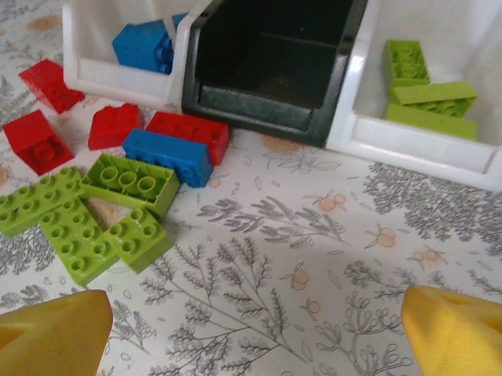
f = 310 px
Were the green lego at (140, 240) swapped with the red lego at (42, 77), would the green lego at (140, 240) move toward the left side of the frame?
Yes.
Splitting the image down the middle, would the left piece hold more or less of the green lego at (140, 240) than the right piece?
More.
